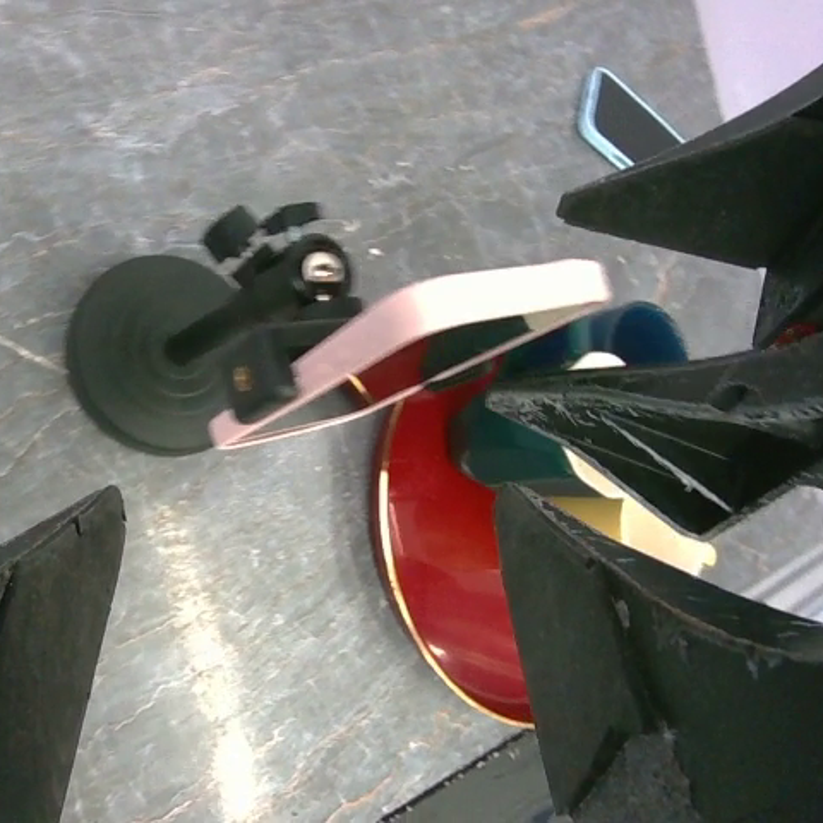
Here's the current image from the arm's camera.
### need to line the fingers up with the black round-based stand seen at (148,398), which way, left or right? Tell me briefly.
My answer: left.

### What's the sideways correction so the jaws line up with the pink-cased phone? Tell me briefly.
Estimate: 6.6 cm right.

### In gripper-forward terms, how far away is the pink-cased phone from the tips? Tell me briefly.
Something like 5.7 cm.

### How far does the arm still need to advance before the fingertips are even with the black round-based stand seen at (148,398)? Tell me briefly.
About 15.2 cm along the axis.

